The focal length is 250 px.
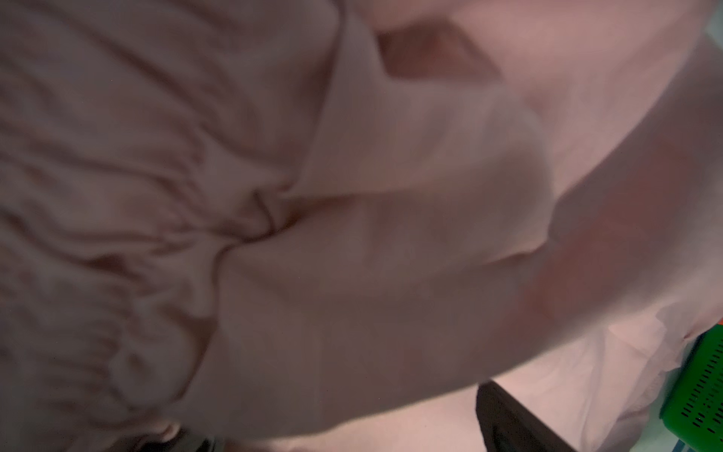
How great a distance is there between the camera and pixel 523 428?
0.227 ft

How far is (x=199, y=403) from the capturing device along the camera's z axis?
0.098 m

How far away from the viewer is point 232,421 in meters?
0.104
